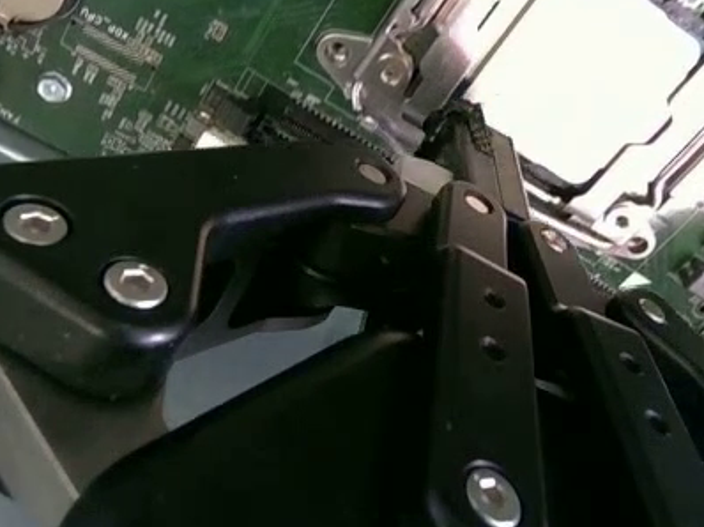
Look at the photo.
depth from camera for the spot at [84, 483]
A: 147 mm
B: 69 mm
B
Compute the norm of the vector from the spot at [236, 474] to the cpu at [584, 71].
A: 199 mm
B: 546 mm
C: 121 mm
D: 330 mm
C
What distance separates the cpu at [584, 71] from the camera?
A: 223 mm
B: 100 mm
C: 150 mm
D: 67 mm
C
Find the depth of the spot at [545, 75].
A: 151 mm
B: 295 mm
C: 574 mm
A
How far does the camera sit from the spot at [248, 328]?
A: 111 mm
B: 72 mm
A
